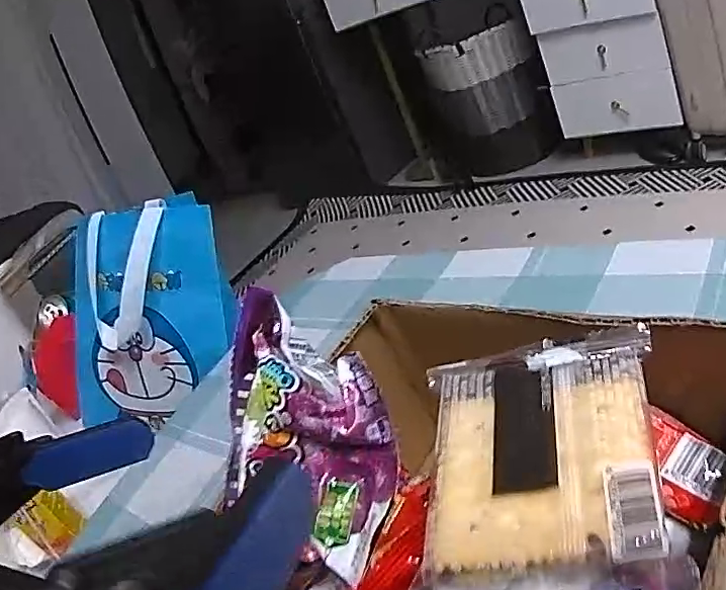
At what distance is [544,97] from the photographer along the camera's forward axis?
2055 millimetres

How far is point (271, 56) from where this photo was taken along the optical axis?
2.411 metres

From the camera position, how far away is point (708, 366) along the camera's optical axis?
23.1 cm

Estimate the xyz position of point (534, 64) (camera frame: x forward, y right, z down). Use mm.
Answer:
(1993, 561, -807)

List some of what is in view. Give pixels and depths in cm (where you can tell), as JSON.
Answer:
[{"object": "clear-wrapped cracker pack", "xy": [472, 510]}, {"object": "blue cartoon bag", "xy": [149, 308], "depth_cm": 69.9}, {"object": "purple candy bag", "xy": [310, 409], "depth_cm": 23.9}]

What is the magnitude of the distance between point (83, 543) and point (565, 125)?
1.857 m

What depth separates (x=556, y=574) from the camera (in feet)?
0.488

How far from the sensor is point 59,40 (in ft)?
10.647

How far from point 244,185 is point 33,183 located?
1.509m

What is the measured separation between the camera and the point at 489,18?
199.6 centimetres

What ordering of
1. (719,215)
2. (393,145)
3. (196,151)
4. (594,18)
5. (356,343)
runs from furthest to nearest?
(196,151) > (393,145) > (594,18) > (719,215) > (356,343)

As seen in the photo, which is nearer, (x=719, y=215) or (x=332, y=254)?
(x=719, y=215)

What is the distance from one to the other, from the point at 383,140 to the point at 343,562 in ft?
7.797

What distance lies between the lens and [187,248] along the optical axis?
2.233 feet

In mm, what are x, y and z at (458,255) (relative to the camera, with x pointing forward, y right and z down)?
(617, 96, -39)

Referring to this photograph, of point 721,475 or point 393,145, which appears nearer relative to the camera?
point 721,475

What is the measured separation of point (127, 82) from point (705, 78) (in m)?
2.870

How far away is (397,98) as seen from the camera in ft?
7.797
